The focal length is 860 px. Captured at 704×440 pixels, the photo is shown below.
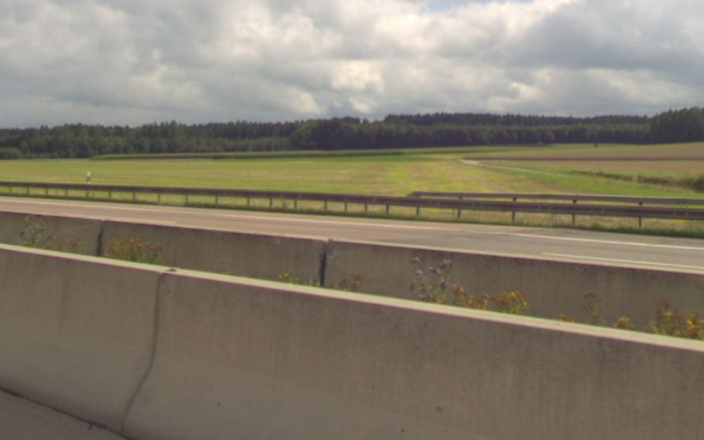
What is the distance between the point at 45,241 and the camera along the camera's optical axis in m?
10.1

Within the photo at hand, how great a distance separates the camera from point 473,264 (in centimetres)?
1336

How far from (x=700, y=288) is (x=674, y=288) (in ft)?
1.08

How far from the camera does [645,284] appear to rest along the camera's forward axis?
37.1 feet

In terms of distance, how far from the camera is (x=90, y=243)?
9662 mm

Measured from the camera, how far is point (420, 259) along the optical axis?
13.9m

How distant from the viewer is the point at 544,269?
1258 cm

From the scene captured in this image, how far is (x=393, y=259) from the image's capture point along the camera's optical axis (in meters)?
14.0

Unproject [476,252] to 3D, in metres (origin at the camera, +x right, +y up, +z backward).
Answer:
(2.31, -0.57, -15.66)

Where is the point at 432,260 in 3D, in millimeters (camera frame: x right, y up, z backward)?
(1315, -621, -13728)

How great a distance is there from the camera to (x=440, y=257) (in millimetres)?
14471

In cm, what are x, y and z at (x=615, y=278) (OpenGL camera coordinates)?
(354, -76, -1137)

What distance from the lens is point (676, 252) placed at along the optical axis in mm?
16282
